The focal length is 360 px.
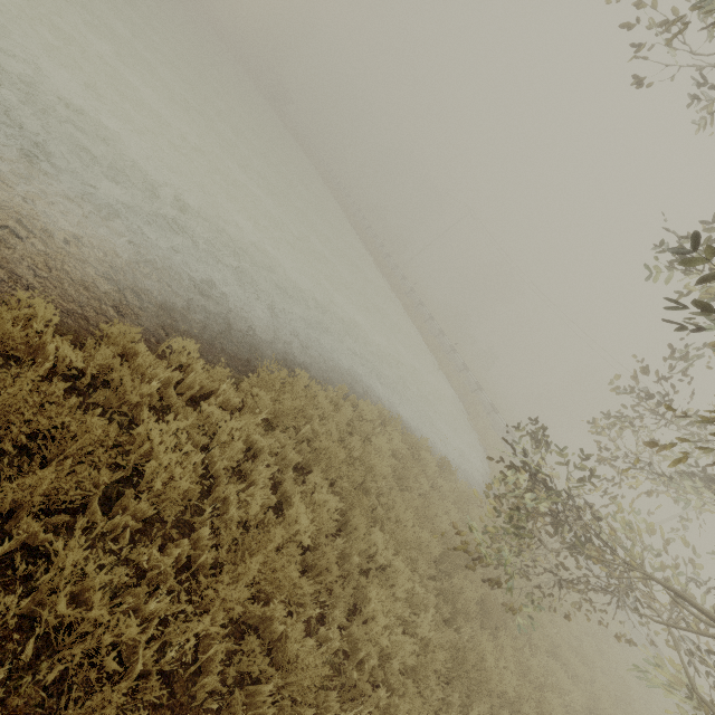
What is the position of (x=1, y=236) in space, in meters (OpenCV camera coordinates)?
(-4.41, -1.50, 4.43)

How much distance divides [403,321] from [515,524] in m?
21.8

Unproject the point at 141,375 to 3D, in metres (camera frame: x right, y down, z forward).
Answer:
(-2.71, 0.23, 4.48)

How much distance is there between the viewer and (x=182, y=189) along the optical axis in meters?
10.1

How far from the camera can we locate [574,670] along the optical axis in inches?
356

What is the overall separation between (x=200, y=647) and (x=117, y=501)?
5.21ft

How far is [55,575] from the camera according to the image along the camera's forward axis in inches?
113

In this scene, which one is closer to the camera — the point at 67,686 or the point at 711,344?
the point at 67,686

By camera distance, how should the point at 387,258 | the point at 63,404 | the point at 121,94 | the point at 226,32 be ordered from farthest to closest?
the point at 226,32 → the point at 387,258 → the point at 121,94 → the point at 63,404

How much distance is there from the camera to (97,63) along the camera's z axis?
11.5m

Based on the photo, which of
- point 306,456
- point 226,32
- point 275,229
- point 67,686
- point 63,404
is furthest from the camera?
point 226,32

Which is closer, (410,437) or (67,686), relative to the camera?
(67,686)

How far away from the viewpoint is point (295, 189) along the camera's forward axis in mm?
25891

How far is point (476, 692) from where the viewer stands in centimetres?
561

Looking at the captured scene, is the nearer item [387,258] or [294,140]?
[387,258]

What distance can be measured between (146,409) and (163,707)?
269 cm

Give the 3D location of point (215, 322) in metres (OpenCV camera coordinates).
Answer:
(-2.75, -0.68, 6.91)

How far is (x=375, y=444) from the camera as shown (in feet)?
26.4

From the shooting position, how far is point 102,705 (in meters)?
2.33

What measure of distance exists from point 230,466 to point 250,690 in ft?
7.92

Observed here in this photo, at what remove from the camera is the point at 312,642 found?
384cm
